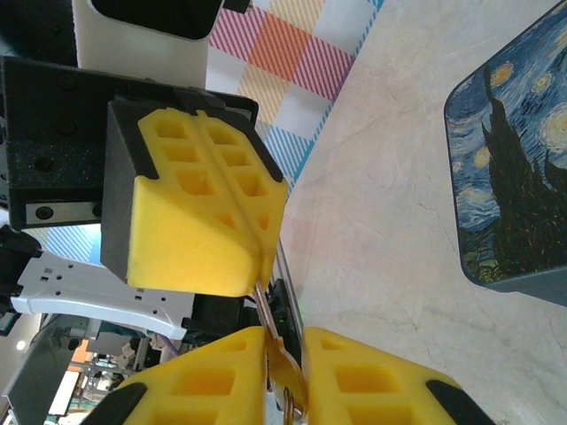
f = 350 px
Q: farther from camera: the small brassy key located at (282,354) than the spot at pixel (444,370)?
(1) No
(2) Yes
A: 1
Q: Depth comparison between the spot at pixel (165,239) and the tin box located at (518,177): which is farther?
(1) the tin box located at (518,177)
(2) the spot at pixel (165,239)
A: 1
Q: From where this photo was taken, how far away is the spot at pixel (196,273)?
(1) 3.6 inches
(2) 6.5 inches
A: 1
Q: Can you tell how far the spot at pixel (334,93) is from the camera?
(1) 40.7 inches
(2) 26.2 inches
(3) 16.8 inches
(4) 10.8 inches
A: 2
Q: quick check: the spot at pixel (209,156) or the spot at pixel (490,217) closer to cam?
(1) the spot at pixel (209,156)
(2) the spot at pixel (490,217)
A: 1
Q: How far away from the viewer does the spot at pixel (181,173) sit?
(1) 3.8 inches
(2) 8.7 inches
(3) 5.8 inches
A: 1
